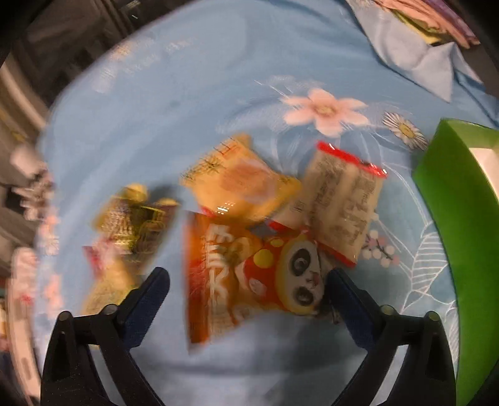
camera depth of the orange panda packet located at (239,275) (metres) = 0.098
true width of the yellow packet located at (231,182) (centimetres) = 5.8
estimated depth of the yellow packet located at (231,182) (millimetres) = 145
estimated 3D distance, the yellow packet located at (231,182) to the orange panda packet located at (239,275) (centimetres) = 7.4
